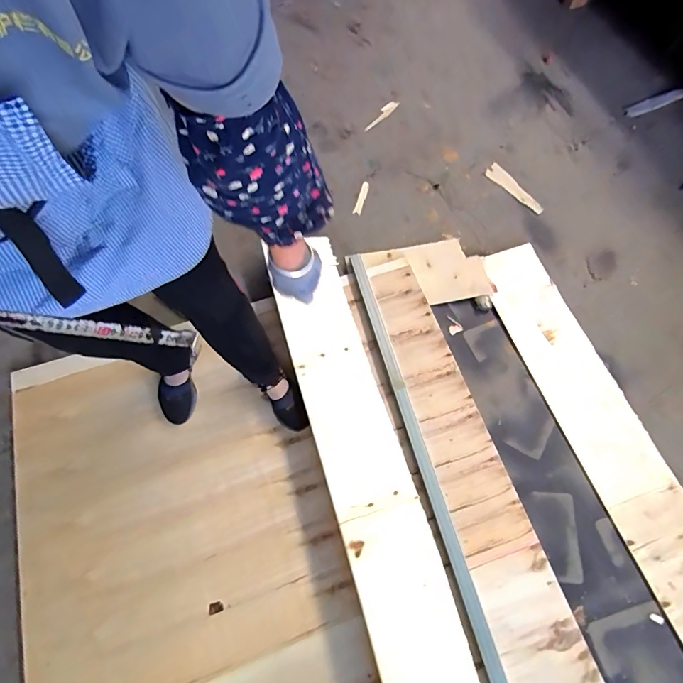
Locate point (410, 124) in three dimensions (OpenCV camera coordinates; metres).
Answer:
(0.277, -0.869, 1.636)

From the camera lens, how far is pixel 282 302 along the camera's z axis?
1.231 m

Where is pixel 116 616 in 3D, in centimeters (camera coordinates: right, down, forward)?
(-54.5, 66.7, 99.0)

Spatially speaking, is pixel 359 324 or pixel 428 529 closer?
pixel 428 529

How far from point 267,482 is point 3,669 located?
0.736 meters

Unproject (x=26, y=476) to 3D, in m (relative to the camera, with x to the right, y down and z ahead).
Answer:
(-0.868, 0.373, 1.126)

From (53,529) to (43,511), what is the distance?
0.060 meters

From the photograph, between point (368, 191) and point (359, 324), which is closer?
point (359, 324)

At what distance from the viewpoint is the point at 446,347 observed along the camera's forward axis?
4.121 ft

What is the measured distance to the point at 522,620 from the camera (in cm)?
100.3

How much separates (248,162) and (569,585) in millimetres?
1221

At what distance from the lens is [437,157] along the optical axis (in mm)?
1555

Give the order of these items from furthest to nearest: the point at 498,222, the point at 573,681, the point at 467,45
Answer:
the point at 467,45, the point at 498,222, the point at 573,681

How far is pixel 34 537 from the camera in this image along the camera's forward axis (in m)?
1.044

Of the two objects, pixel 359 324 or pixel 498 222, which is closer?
pixel 359 324

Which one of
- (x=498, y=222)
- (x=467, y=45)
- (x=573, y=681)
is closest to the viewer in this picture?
(x=573, y=681)

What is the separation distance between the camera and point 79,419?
120.2 cm

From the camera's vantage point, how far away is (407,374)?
1215 mm

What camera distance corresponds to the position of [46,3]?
182 mm

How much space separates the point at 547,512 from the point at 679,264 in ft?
3.460

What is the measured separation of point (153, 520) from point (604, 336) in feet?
4.756

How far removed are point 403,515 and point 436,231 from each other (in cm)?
94.3

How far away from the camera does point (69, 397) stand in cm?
122.3
